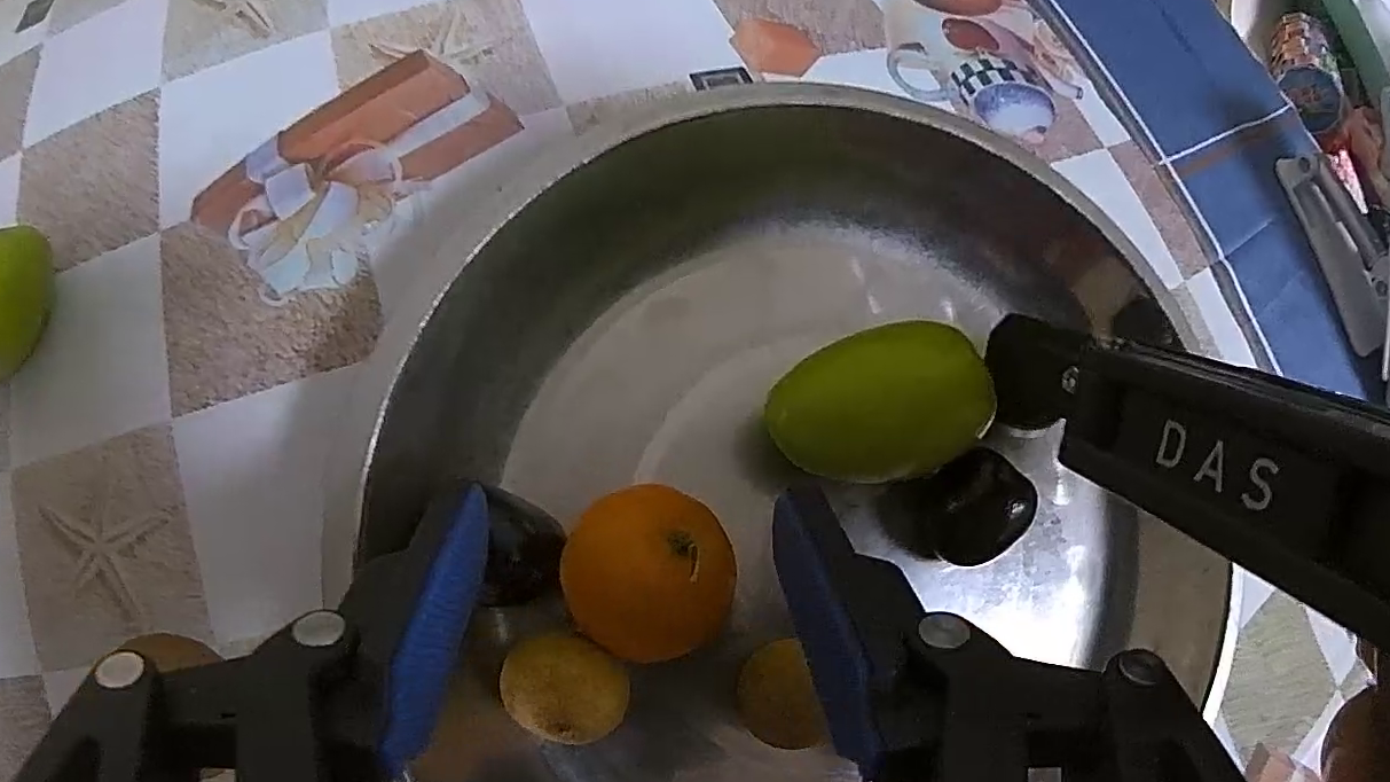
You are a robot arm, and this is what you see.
The way the dark fruit at [525, 539] must go, vertically in the frame, to land at the green fruit at [894, 399] is up.
In the image, the green fruit at [894, 399] is, relative to the dark fruit at [525, 539], on the right.
Since the orange fruit at [645, 564] won't move, the green fruit at [894, 399] must go to the left in the image to meet it.
The way the orange fruit at [645, 564] must go, vertically in the frame, to land at the green fruit at [894, 399] is up.
